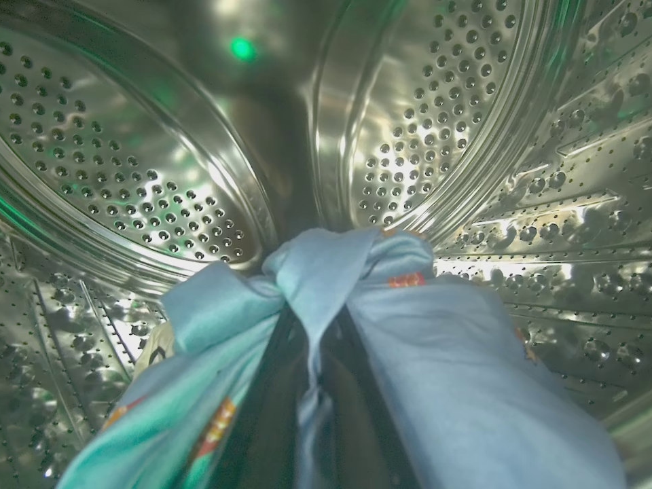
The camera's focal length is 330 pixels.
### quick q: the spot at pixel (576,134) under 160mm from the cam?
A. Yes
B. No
B

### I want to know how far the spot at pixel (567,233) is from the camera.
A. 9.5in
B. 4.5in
A

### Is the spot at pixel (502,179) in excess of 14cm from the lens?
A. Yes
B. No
A

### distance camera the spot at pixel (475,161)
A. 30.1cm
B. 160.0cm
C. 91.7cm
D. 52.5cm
A

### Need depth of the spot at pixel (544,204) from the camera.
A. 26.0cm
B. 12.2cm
A

